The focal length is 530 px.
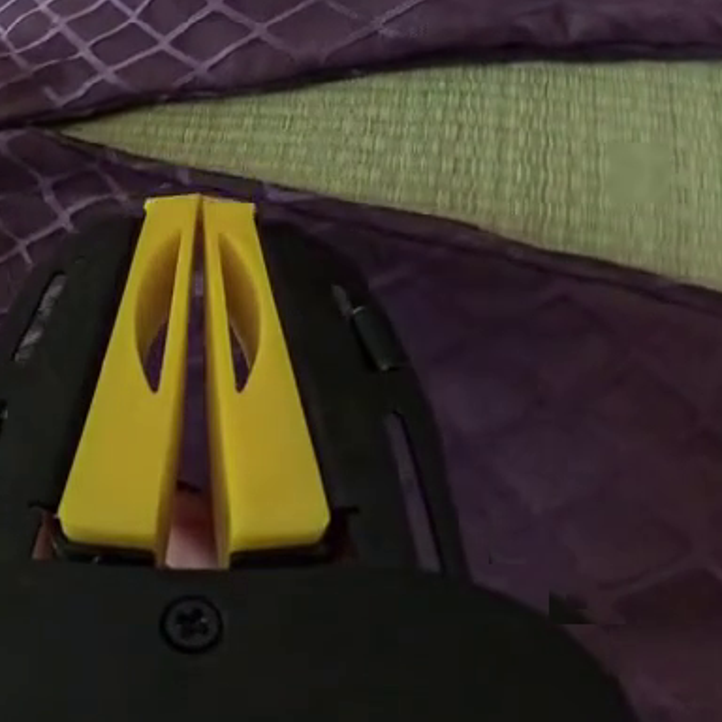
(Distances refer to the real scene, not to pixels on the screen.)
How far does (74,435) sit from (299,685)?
4.3 centimetres

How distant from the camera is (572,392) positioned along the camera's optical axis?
0.180m

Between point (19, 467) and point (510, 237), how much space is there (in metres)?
0.176

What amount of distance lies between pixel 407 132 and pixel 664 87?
11.6 cm

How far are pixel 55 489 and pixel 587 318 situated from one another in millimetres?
170

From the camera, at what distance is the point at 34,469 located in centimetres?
6.1

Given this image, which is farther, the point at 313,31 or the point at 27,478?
the point at 313,31

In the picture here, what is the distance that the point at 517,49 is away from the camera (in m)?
0.194

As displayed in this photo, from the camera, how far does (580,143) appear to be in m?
0.195

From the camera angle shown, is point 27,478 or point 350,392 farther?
point 350,392

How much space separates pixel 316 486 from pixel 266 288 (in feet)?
0.122

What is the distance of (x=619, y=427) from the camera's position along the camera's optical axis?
0.178 metres

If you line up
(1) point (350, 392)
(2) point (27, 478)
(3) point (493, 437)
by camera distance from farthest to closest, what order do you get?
(3) point (493, 437)
(1) point (350, 392)
(2) point (27, 478)

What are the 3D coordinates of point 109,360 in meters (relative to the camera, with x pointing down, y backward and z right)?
(0.001, -0.075, -0.038)

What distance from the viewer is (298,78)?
20.8cm

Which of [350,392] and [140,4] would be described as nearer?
[350,392]

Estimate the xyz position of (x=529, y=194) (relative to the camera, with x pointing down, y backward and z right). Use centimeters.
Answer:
(-5.8, -19.4, 6.6)

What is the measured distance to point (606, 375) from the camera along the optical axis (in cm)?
17.9

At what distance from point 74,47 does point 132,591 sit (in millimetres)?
292

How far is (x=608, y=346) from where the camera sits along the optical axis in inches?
7.08

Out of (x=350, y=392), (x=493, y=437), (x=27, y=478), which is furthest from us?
(x=493, y=437)

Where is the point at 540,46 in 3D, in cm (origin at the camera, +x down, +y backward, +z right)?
(-12.0, -19.1, 8.1)

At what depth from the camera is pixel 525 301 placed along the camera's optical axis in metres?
0.186
